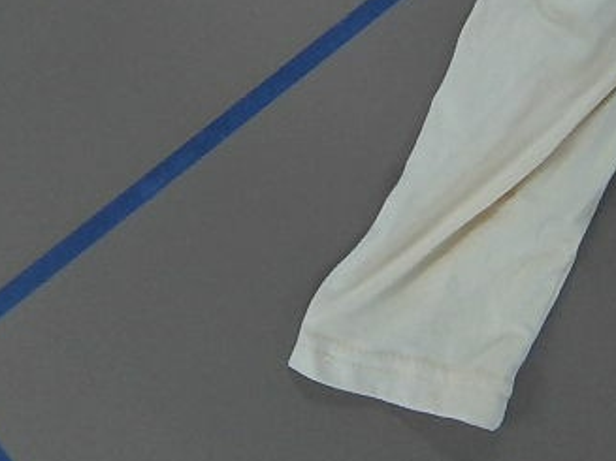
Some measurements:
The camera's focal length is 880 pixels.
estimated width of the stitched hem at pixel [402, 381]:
0.8 in
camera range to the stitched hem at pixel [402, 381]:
14.8 in
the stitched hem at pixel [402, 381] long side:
3.6 in
